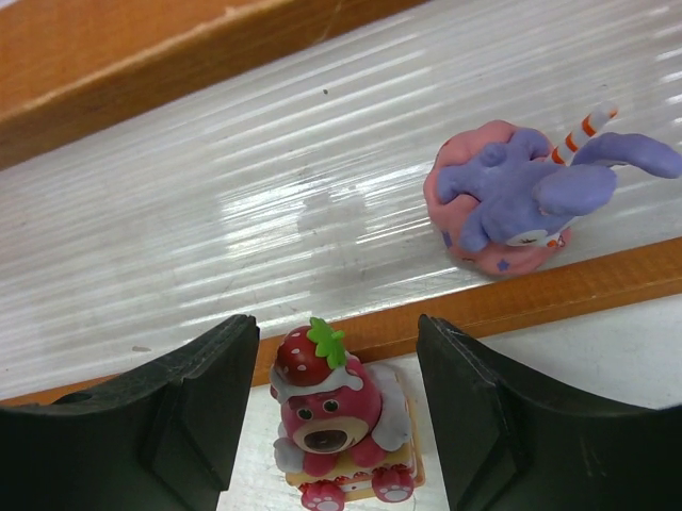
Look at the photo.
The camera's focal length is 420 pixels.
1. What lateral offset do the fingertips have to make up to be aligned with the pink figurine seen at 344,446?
0.5 cm to the right.
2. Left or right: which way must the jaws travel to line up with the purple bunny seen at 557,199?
Right.
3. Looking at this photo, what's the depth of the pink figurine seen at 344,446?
14.3 cm.
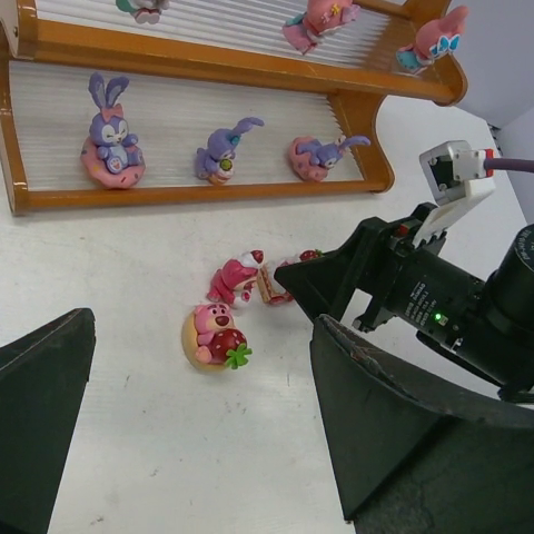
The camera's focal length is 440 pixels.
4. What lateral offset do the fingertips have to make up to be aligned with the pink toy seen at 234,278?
1.9 cm to the right.
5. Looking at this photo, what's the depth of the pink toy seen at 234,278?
40.4 cm.
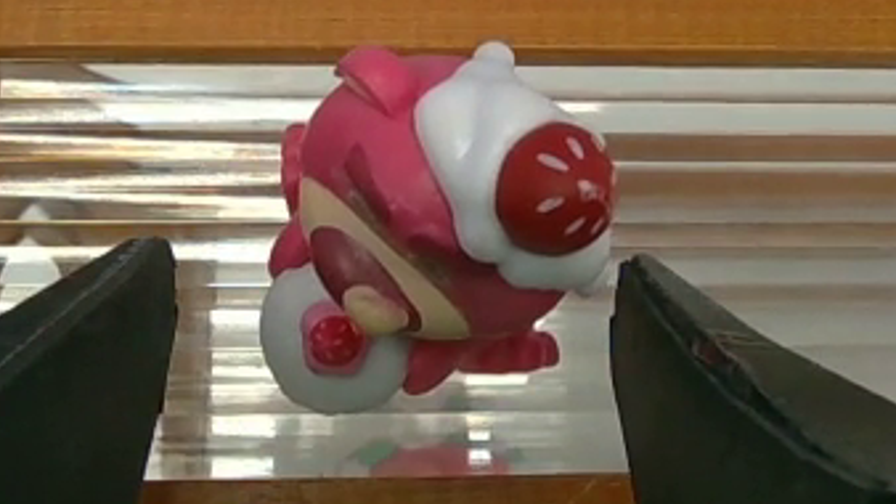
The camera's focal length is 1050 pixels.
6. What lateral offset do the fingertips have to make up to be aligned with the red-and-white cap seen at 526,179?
1.6 cm to the right.
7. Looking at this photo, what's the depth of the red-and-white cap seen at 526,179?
10.5 cm.
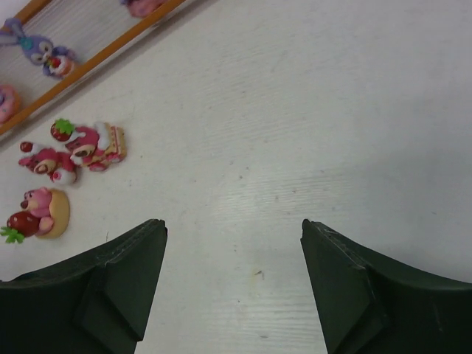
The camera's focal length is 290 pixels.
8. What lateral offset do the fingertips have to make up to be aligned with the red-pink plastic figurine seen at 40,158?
21.1 cm to the left.
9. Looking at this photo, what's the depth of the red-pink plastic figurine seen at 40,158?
31.6 cm.
